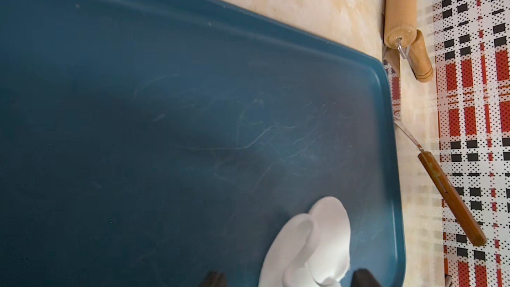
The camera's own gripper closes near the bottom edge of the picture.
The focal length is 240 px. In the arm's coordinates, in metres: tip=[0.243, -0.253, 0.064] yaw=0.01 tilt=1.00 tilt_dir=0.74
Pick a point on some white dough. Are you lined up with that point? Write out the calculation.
White dough: at (329, 234)
Going straight down, the gripper lands at: (220, 260)
Gap right in the picture ~ 0.098 m
Gap up in the picture ~ -0.001 m
Picture right, in the arm's axes = (cos(yaw), sin(yaw)) = (cos(0.01), sin(0.01)) = (1.000, 0.010)
Picture up, in the arm's axes = (-sin(yaw), cos(yaw)) = (-0.010, 1.000)
Move = gap right * picture right + gap up * picture up = 0.098 * (1.000, 0.010) + (-0.001) * (-0.010, 1.000) = (0.098, 0.000) m
Goal = tip + move = (0.243, -0.253) + (0.098, 0.000) = (0.341, -0.253) m
Length of the move = sqrt(0.098**2 + 0.000**2) = 0.098 m
Lined up (within 0.02 m)? 0.098 >= 0.02, so no
